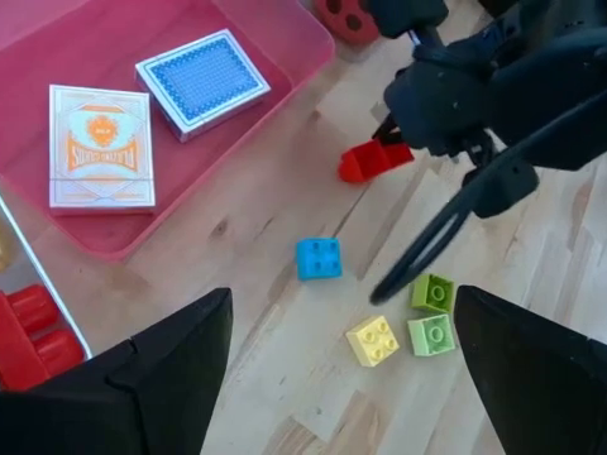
distance from camera to the point at (482, 226):
44.9 cm.
distance from camera to the point at (235, 393):
30.5 cm.
distance from camera to the point at (200, 402):
8.3 cm.
distance from camera to the point at (362, 207):
39.2 cm.
distance from camera to the point at (118, 305):
29.0 cm.
distance from camera to the point at (405, 349):
37.1 cm.
distance camera to the point at (128, 287):
29.5 cm.
point-to-point distance the point at (200, 402)–the point at (128, 287):
23.7 cm.
